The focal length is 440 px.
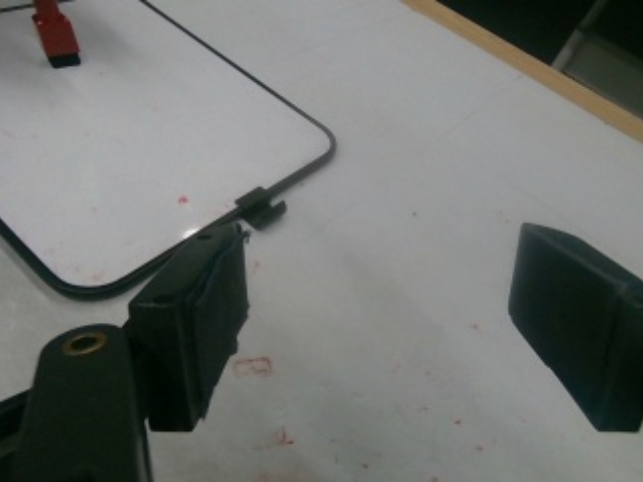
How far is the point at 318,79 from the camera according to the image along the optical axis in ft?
0.97

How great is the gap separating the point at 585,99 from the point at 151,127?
1.203 ft

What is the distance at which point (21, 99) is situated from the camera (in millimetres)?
223

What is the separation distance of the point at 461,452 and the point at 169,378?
12.9 centimetres

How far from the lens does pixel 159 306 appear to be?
6.8 centimetres

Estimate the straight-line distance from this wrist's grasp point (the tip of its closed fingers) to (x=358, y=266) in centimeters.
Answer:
9.3

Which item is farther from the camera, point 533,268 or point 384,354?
point 384,354

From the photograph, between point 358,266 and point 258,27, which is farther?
point 258,27

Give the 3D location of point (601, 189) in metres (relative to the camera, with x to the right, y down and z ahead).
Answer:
(0.192, -0.035, 0.287)

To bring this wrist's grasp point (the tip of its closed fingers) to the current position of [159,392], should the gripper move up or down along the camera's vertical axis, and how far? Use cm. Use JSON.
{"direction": "down", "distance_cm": 1.8}

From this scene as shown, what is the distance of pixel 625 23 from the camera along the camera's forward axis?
4.110 ft

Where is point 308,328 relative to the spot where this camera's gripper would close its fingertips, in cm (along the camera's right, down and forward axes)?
(-2.0, 2.9, 6.7)

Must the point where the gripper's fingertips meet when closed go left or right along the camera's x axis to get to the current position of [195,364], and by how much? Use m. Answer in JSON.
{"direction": "left", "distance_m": 0.036}

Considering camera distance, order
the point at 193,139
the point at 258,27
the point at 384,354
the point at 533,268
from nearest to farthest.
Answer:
the point at 533,268 < the point at 384,354 < the point at 193,139 < the point at 258,27

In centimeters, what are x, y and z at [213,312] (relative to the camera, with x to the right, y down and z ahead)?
(-1.9, 1.3, 8.1)

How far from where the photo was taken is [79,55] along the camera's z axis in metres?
0.24

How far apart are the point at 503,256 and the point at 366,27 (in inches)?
9.41

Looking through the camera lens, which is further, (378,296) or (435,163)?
(435,163)

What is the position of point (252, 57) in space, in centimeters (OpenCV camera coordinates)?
(-4.6, -12.4, 29.7)

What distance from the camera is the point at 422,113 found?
0.981 feet

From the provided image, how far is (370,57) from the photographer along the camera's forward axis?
0.33m

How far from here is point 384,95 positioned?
30.3 centimetres

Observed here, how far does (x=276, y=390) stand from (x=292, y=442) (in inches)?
0.75

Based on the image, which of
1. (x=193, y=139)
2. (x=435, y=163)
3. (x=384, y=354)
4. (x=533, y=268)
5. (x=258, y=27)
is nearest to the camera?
(x=533, y=268)

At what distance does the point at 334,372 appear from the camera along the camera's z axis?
0.17 metres

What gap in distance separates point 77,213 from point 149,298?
140 mm

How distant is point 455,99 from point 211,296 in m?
0.29
